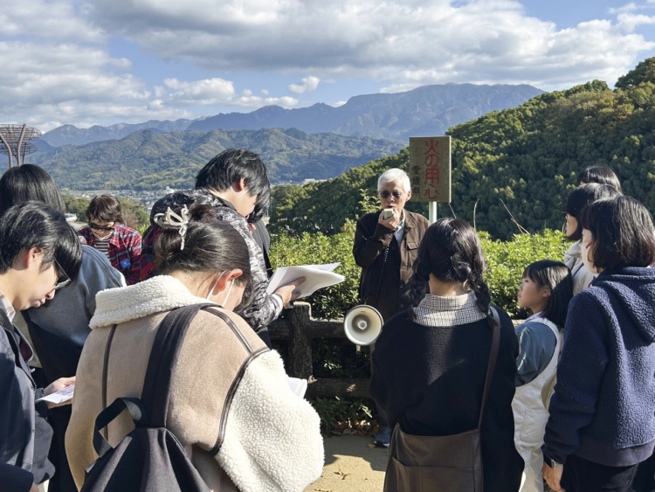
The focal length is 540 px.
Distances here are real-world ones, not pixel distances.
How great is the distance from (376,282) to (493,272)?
100 cm

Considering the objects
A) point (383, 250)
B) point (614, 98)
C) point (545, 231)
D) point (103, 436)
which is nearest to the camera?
point (103, 436)

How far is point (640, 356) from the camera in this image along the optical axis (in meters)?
2.16

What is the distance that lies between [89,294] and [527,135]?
3348cm

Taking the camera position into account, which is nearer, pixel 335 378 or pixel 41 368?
pixel 41 368

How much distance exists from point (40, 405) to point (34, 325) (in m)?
0.40

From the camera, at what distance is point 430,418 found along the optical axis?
2.22 m

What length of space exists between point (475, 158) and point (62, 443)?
31.8m

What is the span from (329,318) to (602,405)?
239 centimetres

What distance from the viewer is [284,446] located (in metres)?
1.41

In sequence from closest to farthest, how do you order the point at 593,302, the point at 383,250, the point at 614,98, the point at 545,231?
1. the point at 593,302
2. the point at 383,250
3. the point at 545,231
4. the point at 614,98

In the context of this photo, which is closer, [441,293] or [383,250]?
[441,293]

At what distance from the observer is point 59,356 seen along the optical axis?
2.41m

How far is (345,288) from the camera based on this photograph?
4.40 m

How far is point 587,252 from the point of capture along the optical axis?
233cm

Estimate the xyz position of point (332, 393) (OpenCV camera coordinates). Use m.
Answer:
(0.04, 1.19, 4.36)

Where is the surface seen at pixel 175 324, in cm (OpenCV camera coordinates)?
(-39, 20, 139)

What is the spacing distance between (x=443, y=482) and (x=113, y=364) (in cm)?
144

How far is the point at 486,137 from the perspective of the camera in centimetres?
3416

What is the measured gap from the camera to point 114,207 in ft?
16.8

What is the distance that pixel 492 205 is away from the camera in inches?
1128

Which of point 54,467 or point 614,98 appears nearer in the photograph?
point 54,467

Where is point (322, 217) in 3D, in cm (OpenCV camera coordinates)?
(-28, -169, 3172)
